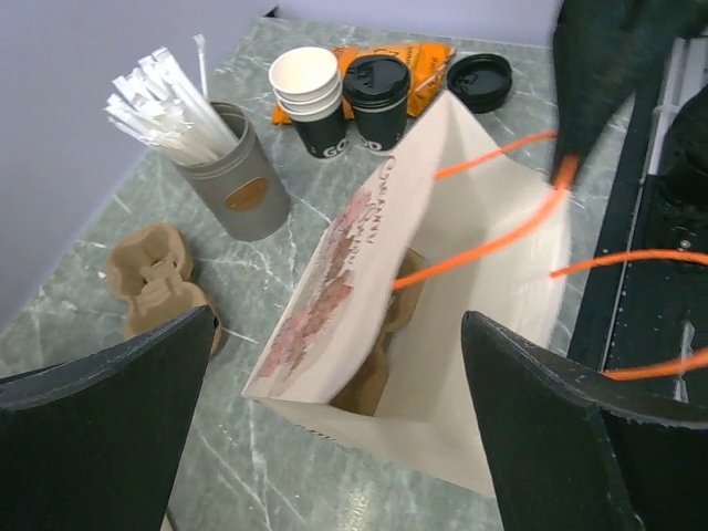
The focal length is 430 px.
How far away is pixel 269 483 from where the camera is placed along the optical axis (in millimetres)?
450

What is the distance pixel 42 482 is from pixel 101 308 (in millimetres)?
612

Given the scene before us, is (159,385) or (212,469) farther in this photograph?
(212,469)

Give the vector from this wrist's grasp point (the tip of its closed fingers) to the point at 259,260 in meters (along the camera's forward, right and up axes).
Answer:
(0.439, -0.121, 0.028)

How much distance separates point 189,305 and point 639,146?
613 mm

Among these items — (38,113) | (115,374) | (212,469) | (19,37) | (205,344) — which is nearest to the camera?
(115,374)

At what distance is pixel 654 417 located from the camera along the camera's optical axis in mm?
62

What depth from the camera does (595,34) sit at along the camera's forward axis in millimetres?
150

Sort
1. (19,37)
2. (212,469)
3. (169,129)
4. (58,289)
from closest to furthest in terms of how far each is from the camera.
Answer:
(169,129) < (212,469) < (19,37) < (58,289)

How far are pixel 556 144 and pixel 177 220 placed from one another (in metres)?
0.589

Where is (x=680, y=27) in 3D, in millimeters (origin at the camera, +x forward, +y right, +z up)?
(141, 107, 79)

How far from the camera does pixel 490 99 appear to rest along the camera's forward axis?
2.022 feet

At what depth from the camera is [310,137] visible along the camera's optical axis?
1.973ft

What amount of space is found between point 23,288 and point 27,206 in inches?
4.86

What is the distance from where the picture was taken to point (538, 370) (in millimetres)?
92

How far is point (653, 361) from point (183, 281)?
0.525m

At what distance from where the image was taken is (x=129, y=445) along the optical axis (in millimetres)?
95

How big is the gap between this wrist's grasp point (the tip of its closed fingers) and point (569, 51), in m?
0.137

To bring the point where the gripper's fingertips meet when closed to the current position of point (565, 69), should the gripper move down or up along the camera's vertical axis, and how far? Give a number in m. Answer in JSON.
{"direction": "up", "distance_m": 0.097}

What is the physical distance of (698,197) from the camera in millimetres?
479

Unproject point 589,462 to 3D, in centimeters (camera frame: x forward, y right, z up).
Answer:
(6.9, 3.8, -3.1)

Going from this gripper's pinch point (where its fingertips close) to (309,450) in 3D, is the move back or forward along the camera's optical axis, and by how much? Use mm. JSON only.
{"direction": "forward", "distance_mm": 310}

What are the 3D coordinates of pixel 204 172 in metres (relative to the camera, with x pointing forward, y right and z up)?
(0.480, -0.165, 0.107)

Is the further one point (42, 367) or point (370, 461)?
point (42, 367)

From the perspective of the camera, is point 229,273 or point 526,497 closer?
point 526,497

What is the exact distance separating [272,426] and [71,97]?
1.763ft

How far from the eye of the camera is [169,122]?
0.417 meters
